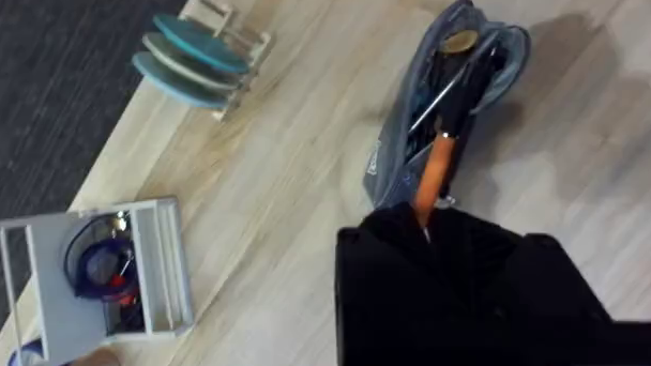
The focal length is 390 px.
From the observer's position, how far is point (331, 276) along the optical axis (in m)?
0.499

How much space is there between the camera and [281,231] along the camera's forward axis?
0.515m

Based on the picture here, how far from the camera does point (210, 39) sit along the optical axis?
0.487 meters

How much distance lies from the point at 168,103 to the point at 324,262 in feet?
1.023

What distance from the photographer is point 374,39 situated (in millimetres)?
473

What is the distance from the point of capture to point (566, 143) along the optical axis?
0.424m

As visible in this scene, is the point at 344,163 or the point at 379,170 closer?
the point at 379,170

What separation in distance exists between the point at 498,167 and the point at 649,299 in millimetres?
206

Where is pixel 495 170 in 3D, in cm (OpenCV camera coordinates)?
(19.4, -1.4, 44.4)

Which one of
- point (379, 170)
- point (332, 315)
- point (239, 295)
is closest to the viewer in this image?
point (379, 170)

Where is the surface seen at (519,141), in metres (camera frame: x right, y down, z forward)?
(0.218, -0.046, 0.436)

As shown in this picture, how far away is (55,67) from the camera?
1.706 metres

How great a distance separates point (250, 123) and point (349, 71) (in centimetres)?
14.8

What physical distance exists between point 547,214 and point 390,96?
8.75 inches

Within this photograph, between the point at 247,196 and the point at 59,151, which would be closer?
the point at 247,196

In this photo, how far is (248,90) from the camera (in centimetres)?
51.9

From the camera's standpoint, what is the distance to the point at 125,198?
576 mm

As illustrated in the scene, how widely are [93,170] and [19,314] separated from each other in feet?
0.928

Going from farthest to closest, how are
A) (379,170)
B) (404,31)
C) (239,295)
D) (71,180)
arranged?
(71,180), (239,295), (404,31), (379,170)

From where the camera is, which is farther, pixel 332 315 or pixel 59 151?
pixel 59 151

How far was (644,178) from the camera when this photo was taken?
40.7cm

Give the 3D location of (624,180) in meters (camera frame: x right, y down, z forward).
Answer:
(0.318, -0.003, 0.412)

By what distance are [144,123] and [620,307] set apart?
0.636 metres
